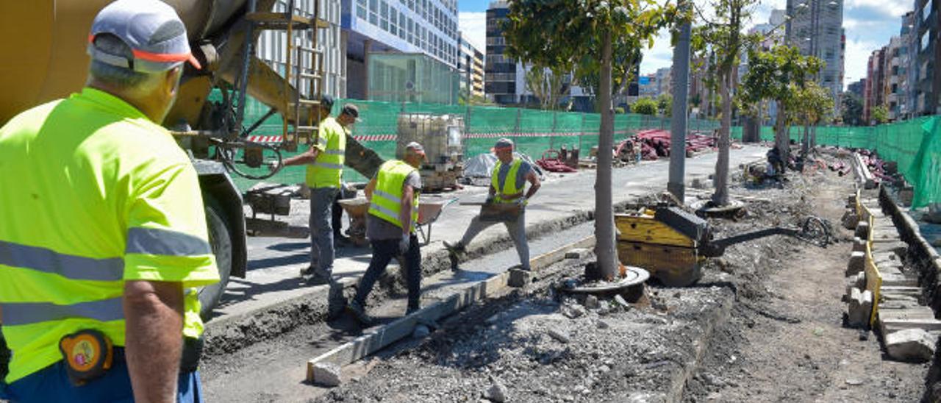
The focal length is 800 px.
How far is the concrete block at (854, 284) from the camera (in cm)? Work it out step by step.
Opposite edges: (863, 271), (843, 300)
Physical size ≈ 39.7 cm
Size in the image = √((863 − 843)² + (300 − 271)²) = 35 px
Depth = focal length × physical size / size in the image = 800 × 39.7 / 35 = 907.4 cm
